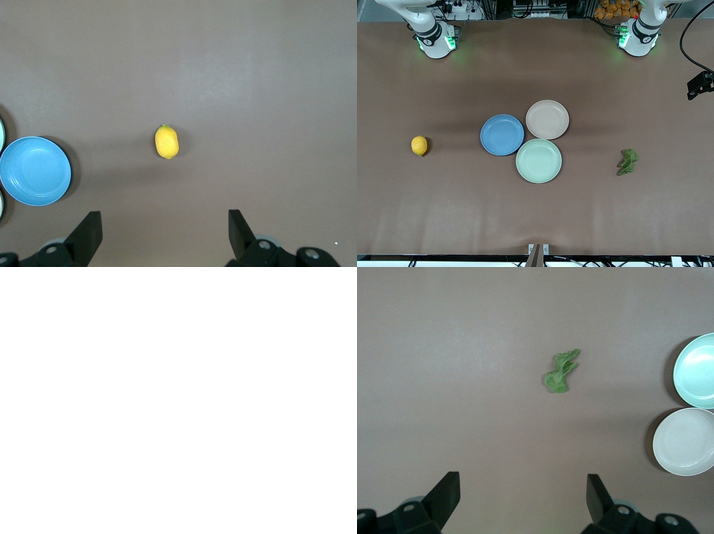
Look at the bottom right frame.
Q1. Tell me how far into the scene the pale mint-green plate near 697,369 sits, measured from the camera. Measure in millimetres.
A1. 576 mm

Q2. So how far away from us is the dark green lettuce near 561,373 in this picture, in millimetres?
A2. 566 mm

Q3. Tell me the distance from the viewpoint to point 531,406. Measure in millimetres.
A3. 615 mm

